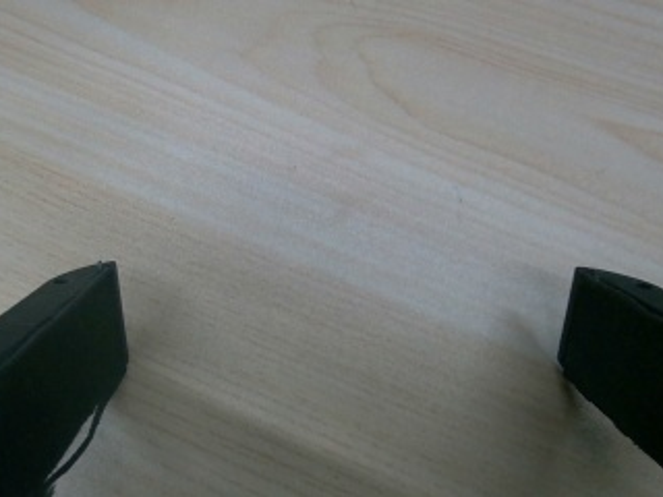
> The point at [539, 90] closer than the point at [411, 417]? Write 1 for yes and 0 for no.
0
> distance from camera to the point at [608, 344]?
3.1 in
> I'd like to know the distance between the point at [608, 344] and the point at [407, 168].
2.4 in
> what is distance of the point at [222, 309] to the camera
4.0 in
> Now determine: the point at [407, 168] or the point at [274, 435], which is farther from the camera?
The point at [407, 168]
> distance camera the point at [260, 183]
4.4 in
